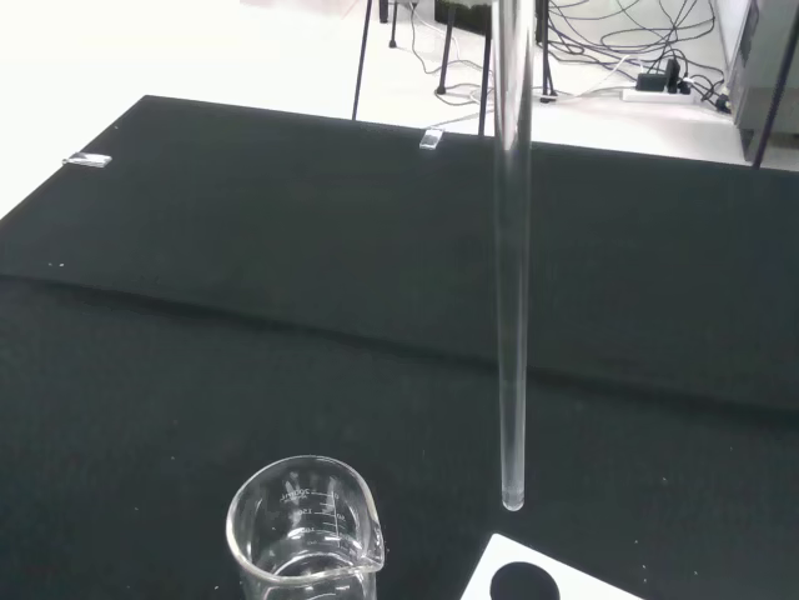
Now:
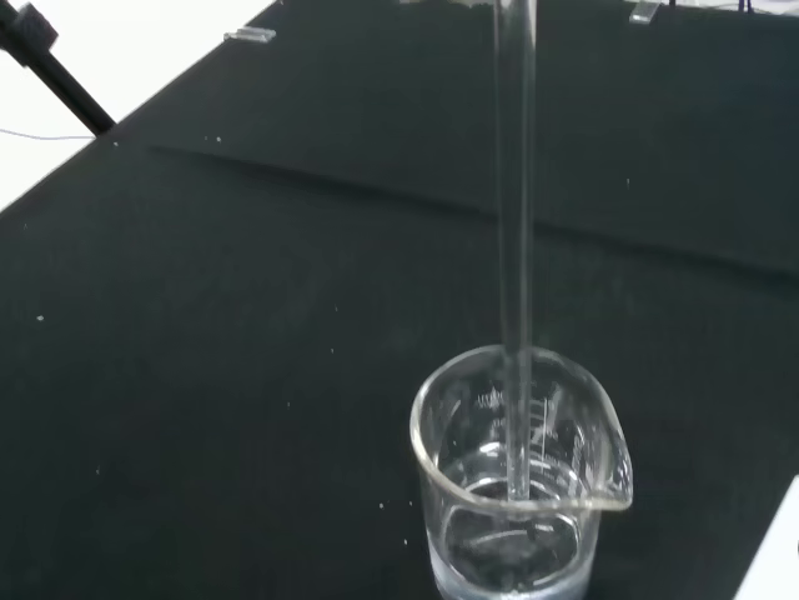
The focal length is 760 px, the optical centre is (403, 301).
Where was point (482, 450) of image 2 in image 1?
[289, 535]
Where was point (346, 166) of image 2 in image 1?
[180, 286]
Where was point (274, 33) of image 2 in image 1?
[109, 158]
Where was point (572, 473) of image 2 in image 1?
[357, 544]
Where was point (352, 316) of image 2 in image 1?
[187, 425]
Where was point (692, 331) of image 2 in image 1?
[459, 417]
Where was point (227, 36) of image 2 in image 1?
[66, 162]
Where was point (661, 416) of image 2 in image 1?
[433, 488]
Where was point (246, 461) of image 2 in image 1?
[96, 562]
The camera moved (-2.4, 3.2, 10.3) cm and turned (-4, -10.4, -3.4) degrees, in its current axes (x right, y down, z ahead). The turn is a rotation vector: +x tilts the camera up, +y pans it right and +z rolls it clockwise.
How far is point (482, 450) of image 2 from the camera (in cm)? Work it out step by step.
Same point in image 1: (289, 535)
Lens distortion: small
Without the rotation = (289, 535) rotated by (4, 10.4, 3.4) degrees = (417, 473)
Disparity in x = 417 - 482 = -65 px
Pixels from centre = 417 - 403 = 14 px
Depth = (focal length × move right - pixels from centre × move ahead) / disparity = (760 × (-2.4) - 14 × 10.3) / (-65) = (-1824 - 144.2) / (-65) = -1968.2 / (-65) = 30.3 cm
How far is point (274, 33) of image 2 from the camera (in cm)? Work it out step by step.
Same point in image 1: (109, 158)
Lens distortion: small
Without the rotation = (109, 158) rotated by (4, 10.4, 3.4) degrees = (265, 98)
Disparity in y = 98 - 33 = 65 px
Pixels from centre = 98 - 301 = -203 px
Depth = (focal length × move down - pixels from centre × move ahead) / disparity = (760 × 3.2 - (-203) × 10.3) / 65 = (2432 - (-2090.9)) / 65 = 4522.9 / 65 = 69.6 cm
